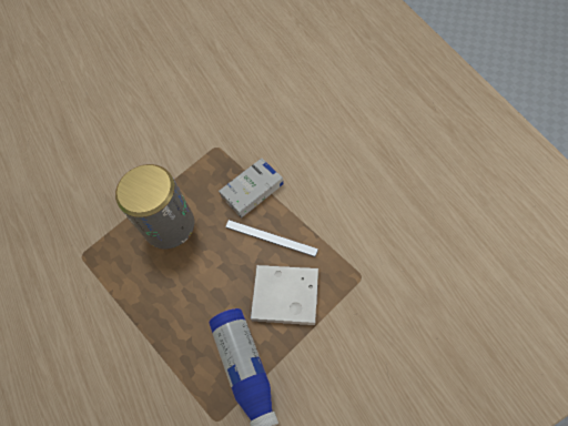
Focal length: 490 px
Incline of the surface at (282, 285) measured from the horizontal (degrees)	0
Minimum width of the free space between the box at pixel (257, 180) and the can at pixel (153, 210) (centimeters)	5
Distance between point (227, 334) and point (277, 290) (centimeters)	9
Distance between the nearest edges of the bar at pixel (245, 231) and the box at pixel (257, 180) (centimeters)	1
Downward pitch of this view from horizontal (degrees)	63
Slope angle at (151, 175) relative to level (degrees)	0
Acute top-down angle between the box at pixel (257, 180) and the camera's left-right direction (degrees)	41
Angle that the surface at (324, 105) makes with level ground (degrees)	0
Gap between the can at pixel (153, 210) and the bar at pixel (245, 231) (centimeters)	5
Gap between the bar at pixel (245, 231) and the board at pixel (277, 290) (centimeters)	2
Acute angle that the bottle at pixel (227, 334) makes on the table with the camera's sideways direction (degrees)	67
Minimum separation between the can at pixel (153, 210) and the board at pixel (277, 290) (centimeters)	11
